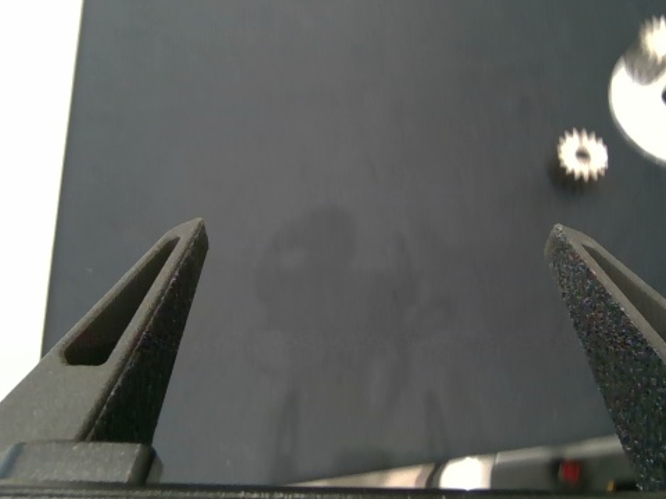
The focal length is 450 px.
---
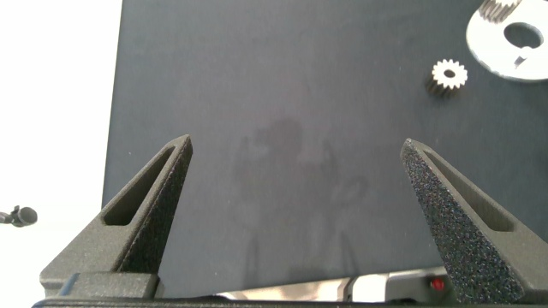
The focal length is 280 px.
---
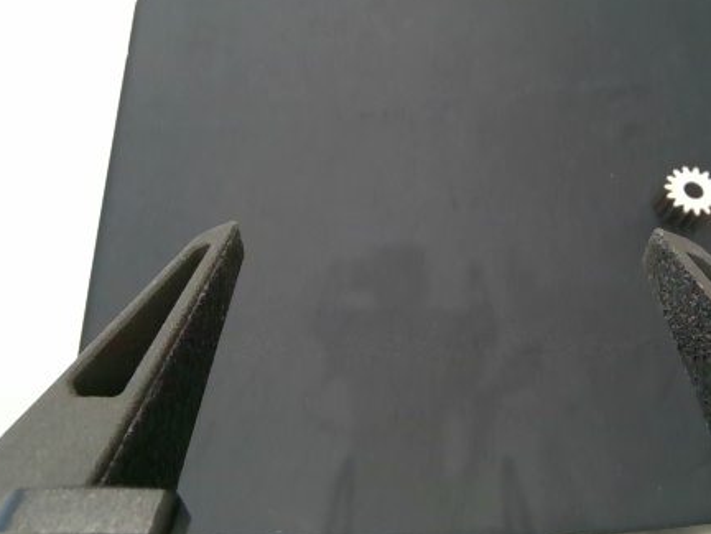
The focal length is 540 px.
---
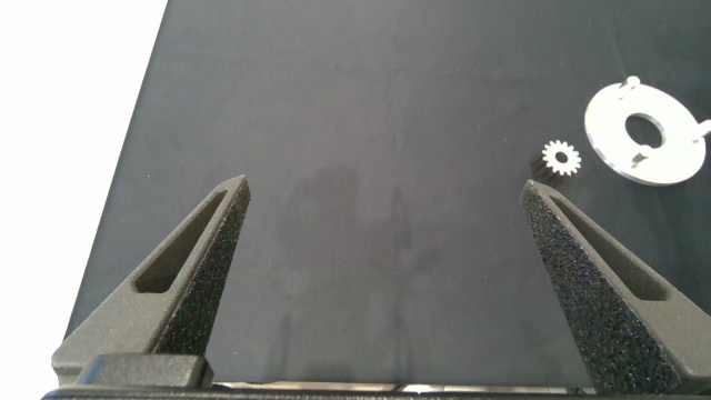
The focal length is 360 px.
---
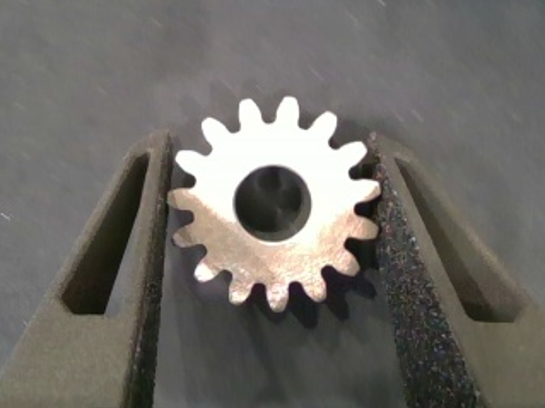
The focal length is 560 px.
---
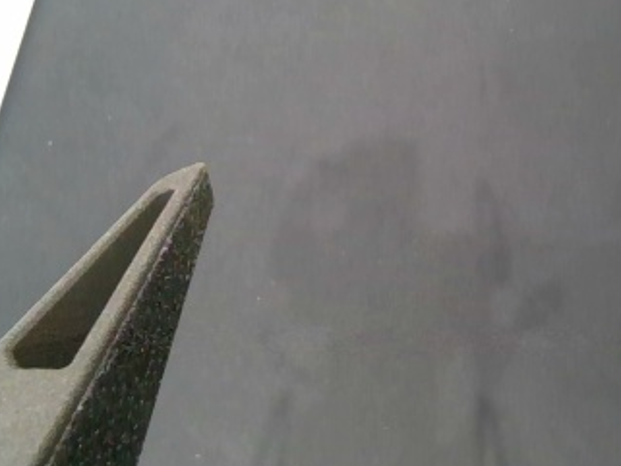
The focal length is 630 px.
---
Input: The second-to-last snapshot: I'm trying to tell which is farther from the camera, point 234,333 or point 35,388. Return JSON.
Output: {"answer": "point 234,333"}
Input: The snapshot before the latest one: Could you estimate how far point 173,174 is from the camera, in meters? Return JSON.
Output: {"answer_m": 0.131}
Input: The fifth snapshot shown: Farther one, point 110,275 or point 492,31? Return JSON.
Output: {"answer": "point 492,31"}
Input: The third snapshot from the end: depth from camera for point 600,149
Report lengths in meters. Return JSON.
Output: {"answer_m": 0.419}
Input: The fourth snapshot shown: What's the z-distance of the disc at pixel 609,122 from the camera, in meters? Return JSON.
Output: {"answer_m": 0.434}
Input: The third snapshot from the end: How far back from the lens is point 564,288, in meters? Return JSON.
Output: {"answer_m": 0.099}
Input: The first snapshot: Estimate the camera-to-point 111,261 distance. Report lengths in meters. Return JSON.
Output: {"answer_m": 0.397}
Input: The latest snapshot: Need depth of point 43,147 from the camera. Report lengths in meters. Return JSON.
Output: {"answer_m": 0.397}
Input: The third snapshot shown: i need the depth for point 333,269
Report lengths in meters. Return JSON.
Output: {"answer_m": 0.422}
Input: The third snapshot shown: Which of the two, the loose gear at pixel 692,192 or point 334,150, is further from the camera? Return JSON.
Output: {"answer": "point 334,150"}
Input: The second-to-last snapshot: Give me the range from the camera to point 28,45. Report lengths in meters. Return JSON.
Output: {"answer_m": 0.128}
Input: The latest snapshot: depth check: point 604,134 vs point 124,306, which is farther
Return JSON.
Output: {"answer": "point 604,134"}
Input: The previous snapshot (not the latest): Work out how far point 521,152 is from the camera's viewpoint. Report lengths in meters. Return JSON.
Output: {"answer_m": 0.140}
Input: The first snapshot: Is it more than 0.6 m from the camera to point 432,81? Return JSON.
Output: {"answer": false}
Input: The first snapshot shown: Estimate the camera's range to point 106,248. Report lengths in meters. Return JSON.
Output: {"answer_m": 0.402}
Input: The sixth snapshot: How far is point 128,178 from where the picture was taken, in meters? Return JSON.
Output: {"answer_m": 0.386}
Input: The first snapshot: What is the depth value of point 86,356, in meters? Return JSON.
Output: {"answer_m": 0.083}
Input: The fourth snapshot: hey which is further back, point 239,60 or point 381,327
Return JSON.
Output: {"answer": "point 239,60"}
